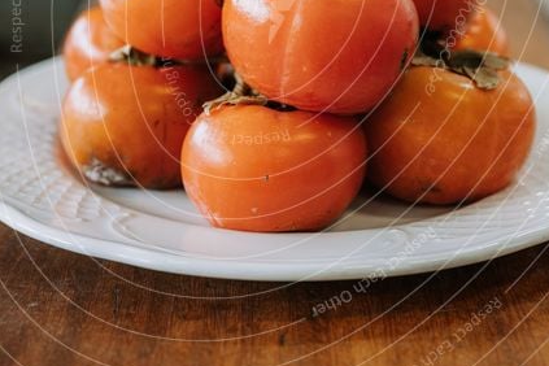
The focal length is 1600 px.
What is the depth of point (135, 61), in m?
0.636
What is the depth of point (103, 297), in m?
0.583
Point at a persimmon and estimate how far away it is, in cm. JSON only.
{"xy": [318, 33], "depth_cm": 57.3}
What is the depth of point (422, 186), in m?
0.623
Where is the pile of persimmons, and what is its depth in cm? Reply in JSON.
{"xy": [291, 60], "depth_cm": 57.5}
